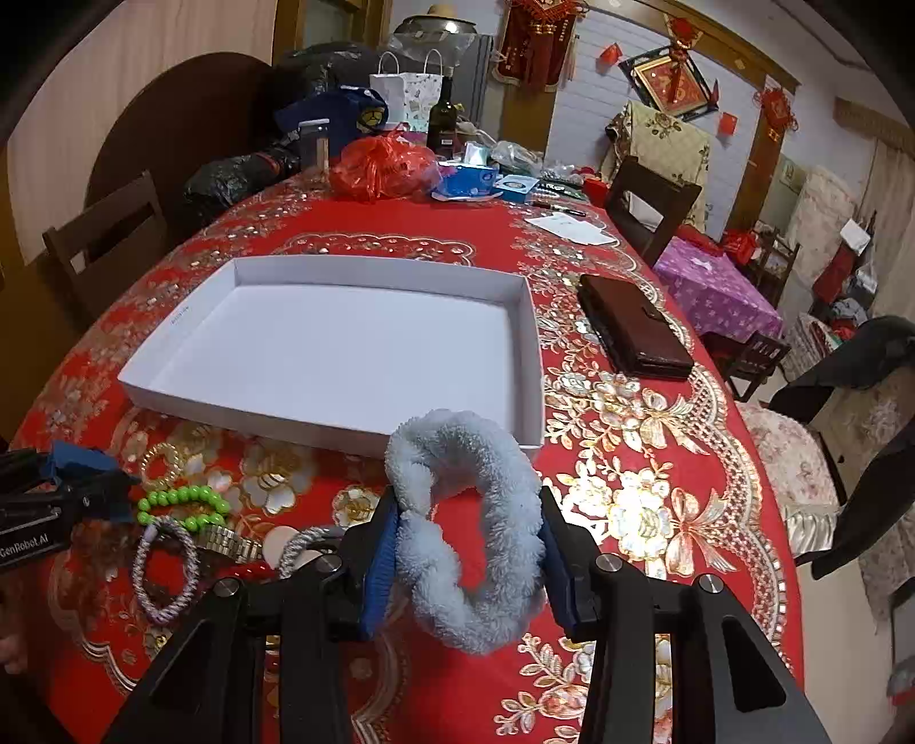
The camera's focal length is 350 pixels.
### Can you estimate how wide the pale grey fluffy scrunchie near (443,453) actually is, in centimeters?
4.1 cm wide.

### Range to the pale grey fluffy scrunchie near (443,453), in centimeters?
I'd say 11.3 cm.

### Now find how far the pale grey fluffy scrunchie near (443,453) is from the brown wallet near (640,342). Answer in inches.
Best guess: 10.6 in.

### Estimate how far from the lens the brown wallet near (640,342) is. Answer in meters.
I'd estimate 0.302 m.

